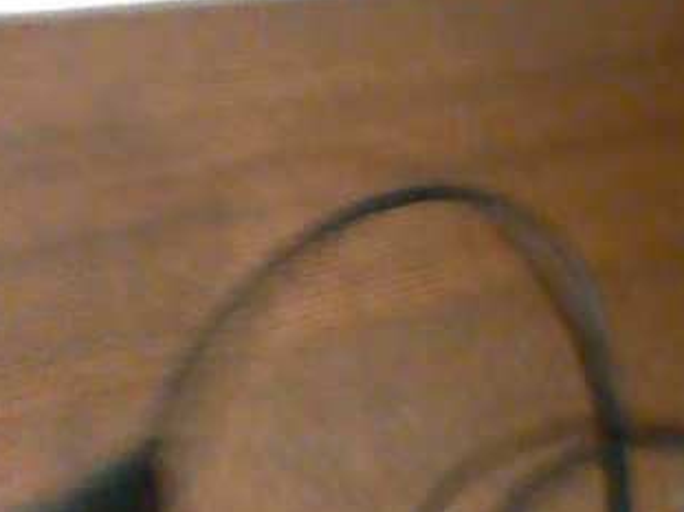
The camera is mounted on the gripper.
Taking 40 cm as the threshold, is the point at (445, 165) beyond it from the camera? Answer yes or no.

No.

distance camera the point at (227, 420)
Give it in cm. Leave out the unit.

21.7

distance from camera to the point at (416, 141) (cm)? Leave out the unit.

27.1

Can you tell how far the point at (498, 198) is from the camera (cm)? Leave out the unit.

26.5

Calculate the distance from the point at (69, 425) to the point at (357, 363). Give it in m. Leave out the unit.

0.083

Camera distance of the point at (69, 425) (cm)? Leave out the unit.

21.1

